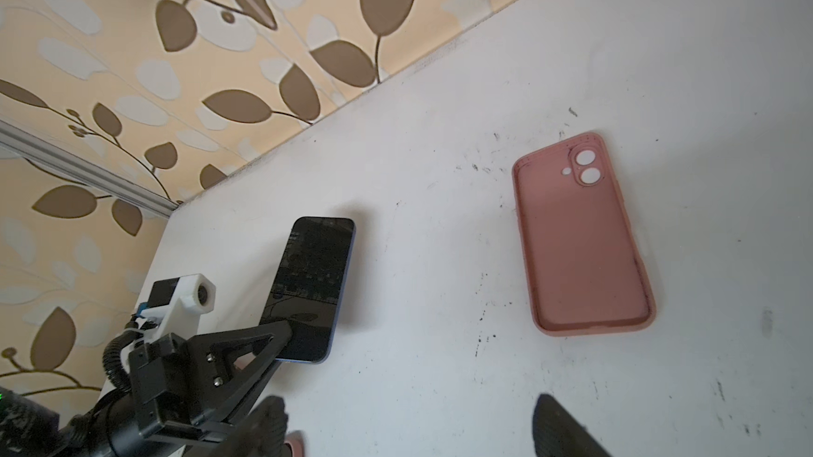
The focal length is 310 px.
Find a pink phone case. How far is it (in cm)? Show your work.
Location: (587, 278)
Opposite edges: (547, 147), (600, 333)
Apparent size = √((600 − 547)² + (333 − 147)²) = 193 px
Real size ≈ 15.2 cm
Depth = focal length × real size ÷ apparent size = 310 × 15.2 ÷ 193 = 24.4 cm
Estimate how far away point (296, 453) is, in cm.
29.8
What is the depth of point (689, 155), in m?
0.23
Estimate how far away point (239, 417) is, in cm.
25.8
